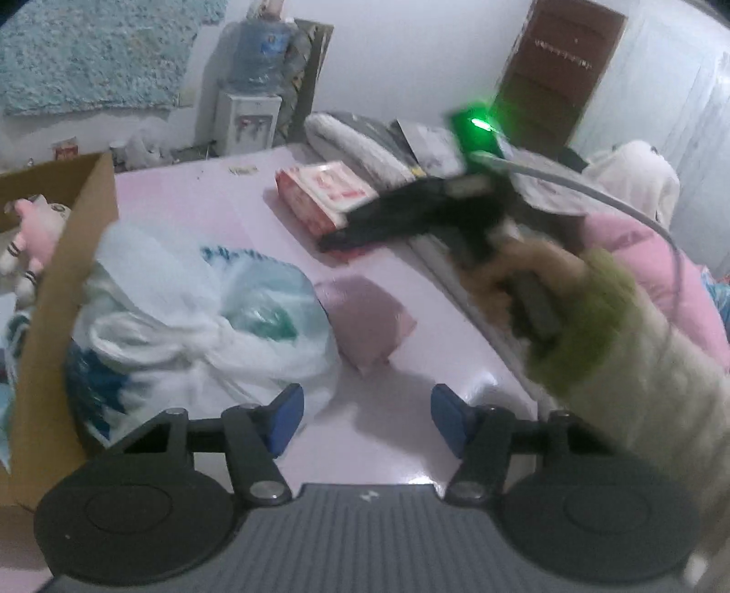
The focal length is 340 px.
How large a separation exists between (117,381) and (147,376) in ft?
0.079

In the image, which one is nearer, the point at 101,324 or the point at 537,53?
the point at 101,324

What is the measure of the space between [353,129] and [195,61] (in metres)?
1.418

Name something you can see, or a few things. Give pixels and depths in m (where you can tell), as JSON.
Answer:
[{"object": "pink sheet", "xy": [205, 196], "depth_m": 0.460}, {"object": "water dispenser", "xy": [249, 114]}, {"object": "tied white plastic bag", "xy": [196, 319], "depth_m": 0.185}, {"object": "green-cuffed sleeve", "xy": [570, 329]}, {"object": "folded pink cloth", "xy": [365, 319], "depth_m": 0.334}, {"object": "brown door", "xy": [548, 69], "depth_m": 1.937}]

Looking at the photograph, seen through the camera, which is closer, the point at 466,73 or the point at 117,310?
the point at 117,310

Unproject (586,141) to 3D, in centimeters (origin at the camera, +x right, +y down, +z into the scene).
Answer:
(167.0, -131.5, 198.7)

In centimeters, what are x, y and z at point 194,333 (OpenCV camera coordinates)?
(-10.2, 1.3, 18.1)

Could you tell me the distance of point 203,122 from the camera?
150.8 cm

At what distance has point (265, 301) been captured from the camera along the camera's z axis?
0.755ft

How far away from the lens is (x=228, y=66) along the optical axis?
4.370 ft

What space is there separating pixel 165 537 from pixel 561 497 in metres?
0.075

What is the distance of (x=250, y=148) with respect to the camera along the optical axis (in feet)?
5.161

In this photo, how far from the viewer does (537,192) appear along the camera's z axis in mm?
659

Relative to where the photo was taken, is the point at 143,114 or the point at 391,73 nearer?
the point at 143,114

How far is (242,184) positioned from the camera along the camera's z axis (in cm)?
51.1

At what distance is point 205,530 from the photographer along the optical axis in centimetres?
4.5

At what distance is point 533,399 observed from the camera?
34.8 centimetres

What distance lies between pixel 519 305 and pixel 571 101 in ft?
9.086
